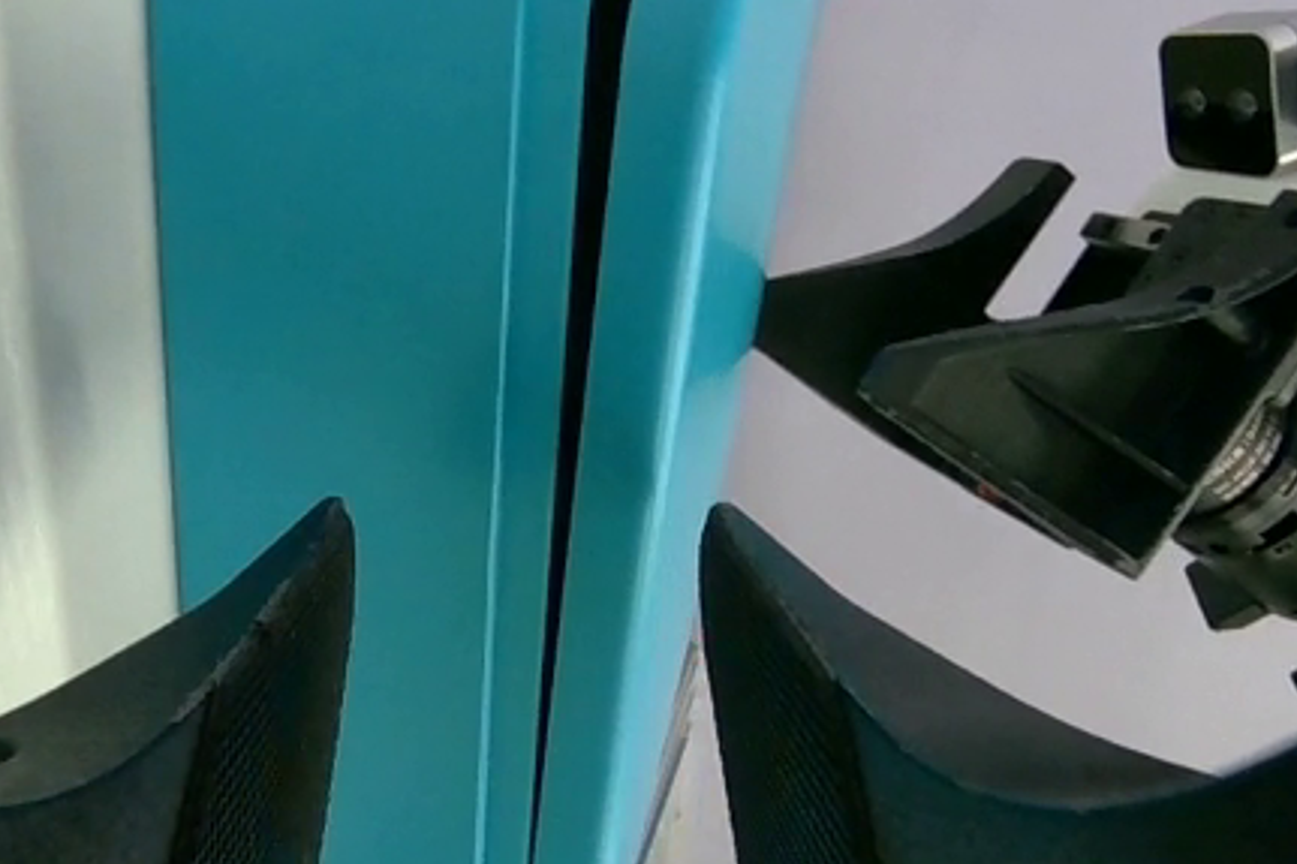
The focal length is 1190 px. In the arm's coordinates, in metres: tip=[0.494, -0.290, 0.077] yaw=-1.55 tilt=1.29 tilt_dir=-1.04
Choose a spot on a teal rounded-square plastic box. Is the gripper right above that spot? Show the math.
Teal rounded-square plastic box: at (476, 88)
Spot straight below the gripper: (127, 463)
Gap right in the picture ≈ 0.015 m
Gap up in the picture ≈ 0.052 m
Picture right, in the arm's axes = (cos(yaw), sin(yaw)) = (cos(-1.55), sin(-1.55)) = (0.021, -1.000)
Picture up, in the arm's axes = (-sin(yaw), cos(yaw)) = (1.000, 0.021)
Move = gap right × picture right + gap up × picture up = 0.015 × (0.021, -1.000) + 0.052 × (1.000, 0.021) = (0.052, -0.014) m
Target = tip + move = (0.494, -0.290) + (0.052, -0.014) = (0.546, -0.304) m
Length of the move = √(0.052² + (-0.014)²) = 0.054 m
Lined up (within 0.02 m)? 0.054 ≥ 0.02, so no
